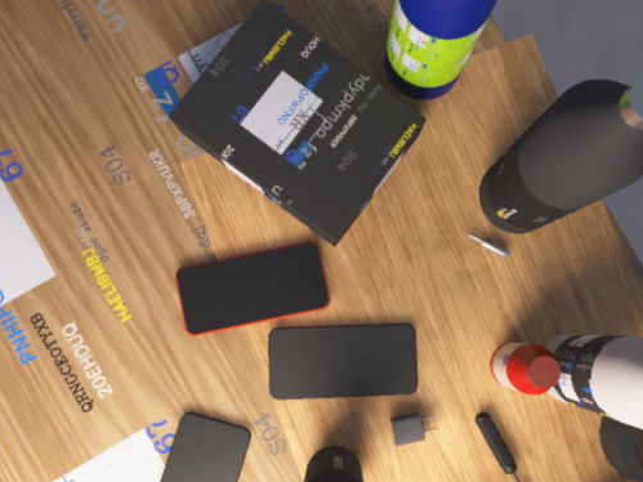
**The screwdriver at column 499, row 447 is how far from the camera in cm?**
66.1 cm

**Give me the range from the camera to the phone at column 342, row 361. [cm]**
68.4 cm

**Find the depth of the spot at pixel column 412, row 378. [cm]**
68.0 cm

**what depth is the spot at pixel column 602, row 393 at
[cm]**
51.6 cm

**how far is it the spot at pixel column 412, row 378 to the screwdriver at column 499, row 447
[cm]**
11.7 cm

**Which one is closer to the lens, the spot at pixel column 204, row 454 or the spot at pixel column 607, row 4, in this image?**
The spot at pixel column 204, row 454

